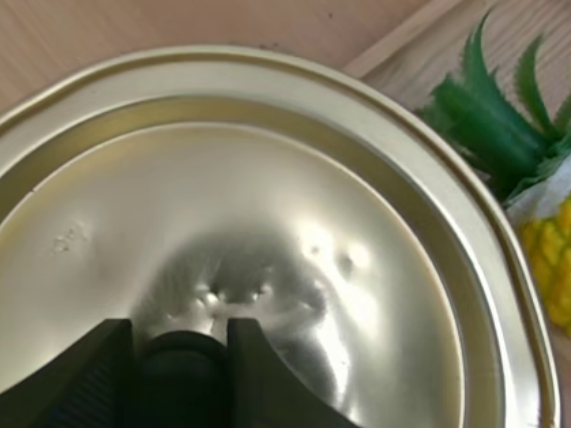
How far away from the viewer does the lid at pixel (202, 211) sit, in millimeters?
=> 150 mm
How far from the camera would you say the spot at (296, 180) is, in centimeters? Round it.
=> 15 cm
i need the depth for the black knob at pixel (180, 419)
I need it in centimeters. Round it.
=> 11 cm
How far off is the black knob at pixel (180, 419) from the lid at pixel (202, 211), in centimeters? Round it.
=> 6 cm
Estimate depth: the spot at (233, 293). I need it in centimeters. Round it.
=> 15 cm
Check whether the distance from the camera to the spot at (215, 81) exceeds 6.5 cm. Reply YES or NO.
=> YES
